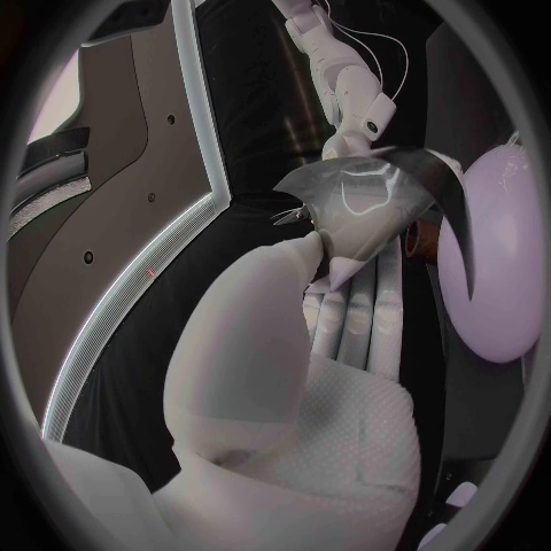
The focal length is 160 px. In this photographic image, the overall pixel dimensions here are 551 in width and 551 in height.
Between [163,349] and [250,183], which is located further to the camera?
[250,183]

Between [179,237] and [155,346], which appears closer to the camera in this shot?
[155,346]

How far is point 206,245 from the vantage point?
51.16 inches

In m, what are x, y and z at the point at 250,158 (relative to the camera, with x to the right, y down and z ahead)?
(-0.259, -0.920, 1.356)

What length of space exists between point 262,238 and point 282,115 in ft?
2.690

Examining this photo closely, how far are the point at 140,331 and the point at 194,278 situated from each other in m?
0.502

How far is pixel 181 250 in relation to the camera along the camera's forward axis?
1.304 m

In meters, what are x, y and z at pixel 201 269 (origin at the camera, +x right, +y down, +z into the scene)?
(-0.569, -0.041, 1.087)

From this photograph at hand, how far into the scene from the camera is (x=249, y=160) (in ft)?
4.495

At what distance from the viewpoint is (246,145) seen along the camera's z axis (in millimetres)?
1280

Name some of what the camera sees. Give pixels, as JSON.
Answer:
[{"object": "packet", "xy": [367, 201]}]

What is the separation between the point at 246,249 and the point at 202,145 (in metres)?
0.997

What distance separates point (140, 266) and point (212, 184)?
969 millimetres

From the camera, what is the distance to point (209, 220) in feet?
5.084

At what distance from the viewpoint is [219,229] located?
1439 millimetres

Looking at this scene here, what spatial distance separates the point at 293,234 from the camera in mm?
1103

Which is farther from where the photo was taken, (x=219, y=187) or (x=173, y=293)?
(x=219, y=187)

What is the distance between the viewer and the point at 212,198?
1517mm
